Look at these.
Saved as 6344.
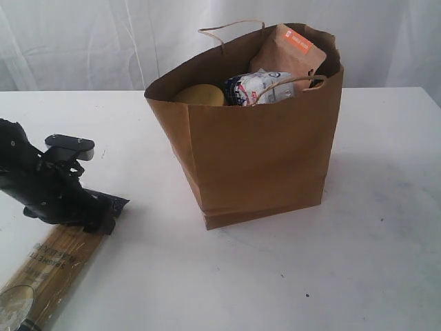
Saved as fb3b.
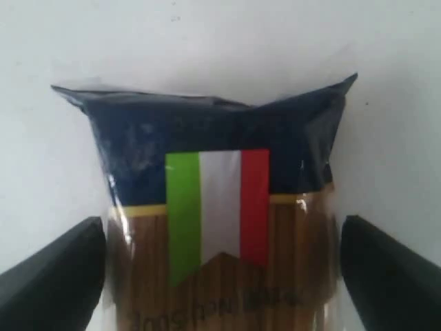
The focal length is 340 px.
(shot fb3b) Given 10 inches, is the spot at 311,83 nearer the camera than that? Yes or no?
yes
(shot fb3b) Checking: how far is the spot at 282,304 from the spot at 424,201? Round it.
~3 inches
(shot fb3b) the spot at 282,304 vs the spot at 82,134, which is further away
the spot at 82,134
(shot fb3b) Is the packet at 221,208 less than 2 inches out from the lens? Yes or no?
no
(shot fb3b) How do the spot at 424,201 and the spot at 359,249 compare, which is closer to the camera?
the spot at 359,249
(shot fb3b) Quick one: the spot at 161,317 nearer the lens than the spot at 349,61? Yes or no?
yes
